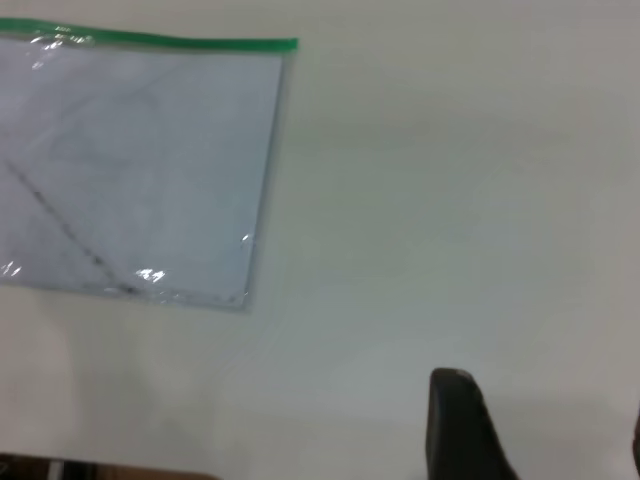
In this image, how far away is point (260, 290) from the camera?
48.2cm

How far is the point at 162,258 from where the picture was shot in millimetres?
503

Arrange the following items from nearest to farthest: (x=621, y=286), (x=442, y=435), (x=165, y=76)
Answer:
(x=442, y=435), (x=621, y=286), (x=165, y=76)

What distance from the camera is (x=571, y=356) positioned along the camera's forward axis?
0.433 metres

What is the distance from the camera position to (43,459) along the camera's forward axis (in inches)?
18.67

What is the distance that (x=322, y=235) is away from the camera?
485mm

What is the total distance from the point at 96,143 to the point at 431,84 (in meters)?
0.294

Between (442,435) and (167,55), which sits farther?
(167,55)

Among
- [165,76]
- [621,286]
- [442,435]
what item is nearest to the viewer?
[442,435]

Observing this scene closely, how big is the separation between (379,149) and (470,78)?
0.309 feet

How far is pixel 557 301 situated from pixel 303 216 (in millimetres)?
202

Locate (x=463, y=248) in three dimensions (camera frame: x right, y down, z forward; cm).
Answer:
(11.3, 0.3, 46.4)

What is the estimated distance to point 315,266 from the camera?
1.574 ft

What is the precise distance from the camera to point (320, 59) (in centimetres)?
52.6

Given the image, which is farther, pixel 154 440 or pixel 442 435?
pixel 154 440

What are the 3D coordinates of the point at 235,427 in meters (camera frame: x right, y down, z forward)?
(-0.059, 0.137, 0.457)

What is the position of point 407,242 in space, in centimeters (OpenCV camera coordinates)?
(7.2, -0.2, 47.3)

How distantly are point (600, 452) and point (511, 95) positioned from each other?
0.896ft

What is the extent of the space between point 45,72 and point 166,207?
7.33 inches

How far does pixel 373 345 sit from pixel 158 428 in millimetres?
176

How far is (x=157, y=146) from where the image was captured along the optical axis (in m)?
0.530

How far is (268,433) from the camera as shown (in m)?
0.452
